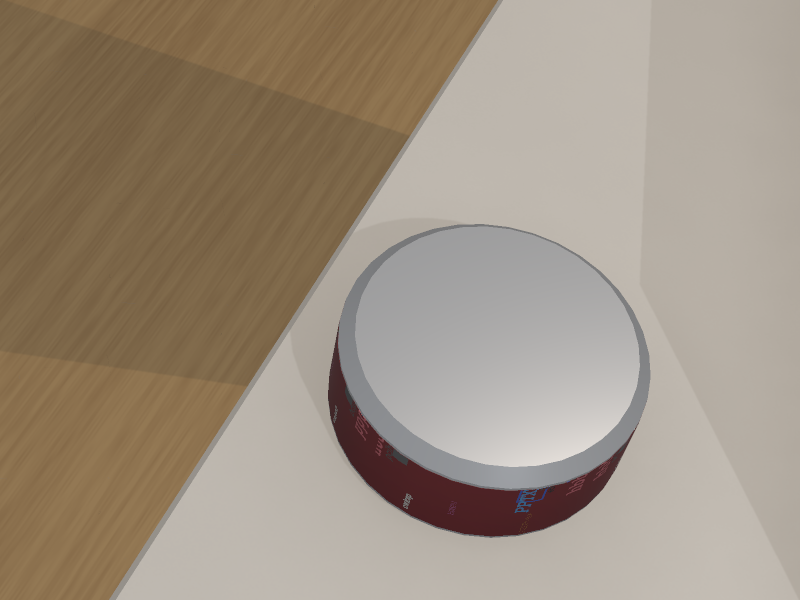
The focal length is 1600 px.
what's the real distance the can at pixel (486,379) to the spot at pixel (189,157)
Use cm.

117.5 cm.

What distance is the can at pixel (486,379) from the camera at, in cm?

41.7 cm.

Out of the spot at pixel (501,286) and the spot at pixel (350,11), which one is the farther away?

The spot at pixel (350,11).

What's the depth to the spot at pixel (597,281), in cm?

44.2 cm.

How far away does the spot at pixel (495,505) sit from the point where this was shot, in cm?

41.1 cm.

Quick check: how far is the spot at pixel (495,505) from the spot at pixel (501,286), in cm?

6.2 cm.

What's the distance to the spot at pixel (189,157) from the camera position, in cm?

155.9 cm.

